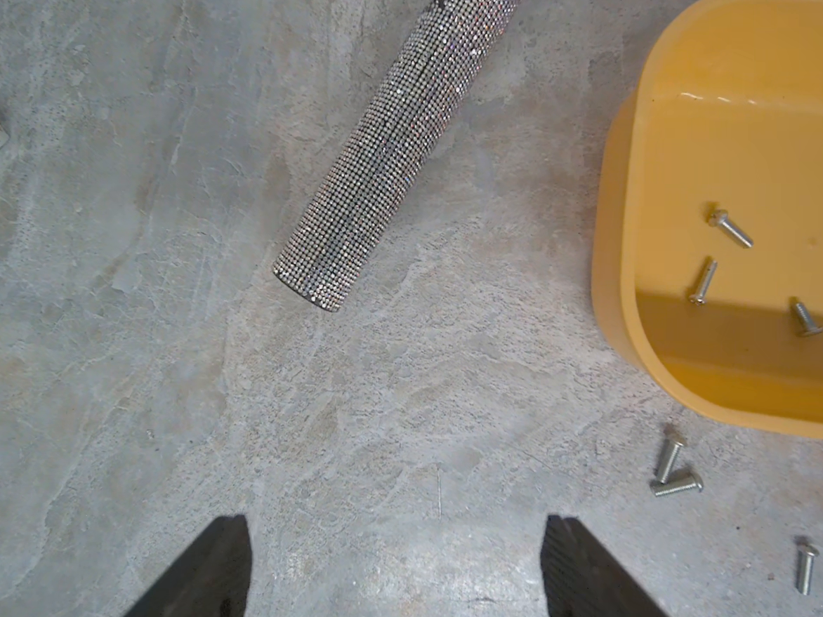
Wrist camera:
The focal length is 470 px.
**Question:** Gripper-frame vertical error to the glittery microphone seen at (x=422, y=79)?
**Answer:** 0.062m up

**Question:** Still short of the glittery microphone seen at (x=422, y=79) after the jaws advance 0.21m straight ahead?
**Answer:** No

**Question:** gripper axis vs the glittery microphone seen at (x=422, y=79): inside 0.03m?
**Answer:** No

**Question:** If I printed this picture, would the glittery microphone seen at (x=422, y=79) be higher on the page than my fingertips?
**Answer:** Yes

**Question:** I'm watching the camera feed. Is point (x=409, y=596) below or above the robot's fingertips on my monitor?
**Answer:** Below

